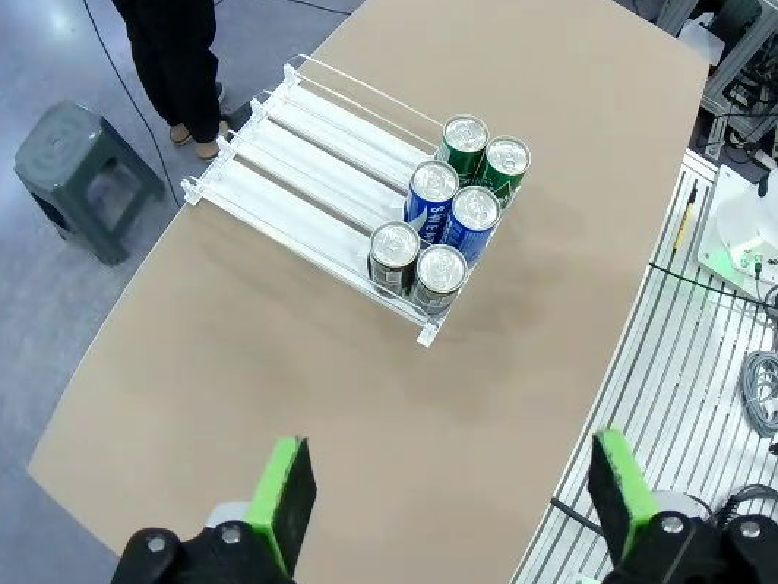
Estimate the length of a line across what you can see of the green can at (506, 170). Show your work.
Real span ~ 4.6 cm
Opposite edges: (485, 159), (521, 178)
Span in pixels = sqrt((521 - 485)**2 + (178 - 159)**2) = 41 px
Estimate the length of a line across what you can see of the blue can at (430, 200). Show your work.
Real span ~ 4.6 cm
Opposite edges: (409, 194), (451, 207)
Span in pixels = sqrt((451 - 409)**2 + (207 - 194)**2) = 44 px
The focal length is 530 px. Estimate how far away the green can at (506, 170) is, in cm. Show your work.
Distance = focal length * real span / span in pixels = 530 * 4.6 / 41 = 59.5 cm
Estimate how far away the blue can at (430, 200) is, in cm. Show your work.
Distance = focal length * real span / span in pixels = 530 * 4.6 / 44 = 55.4 cm
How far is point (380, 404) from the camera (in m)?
0.606
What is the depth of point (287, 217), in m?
0.654
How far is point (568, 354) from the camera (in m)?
0.663
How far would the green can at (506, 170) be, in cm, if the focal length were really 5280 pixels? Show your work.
Distance = focal length * real span / span in pixels = 5280 * 4.6 / 41 = 592.4 cm
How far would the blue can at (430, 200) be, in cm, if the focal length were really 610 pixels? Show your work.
Distance = focal length * real span / span in pixels = 610 * 4.6 / 44 = 63.8 cm
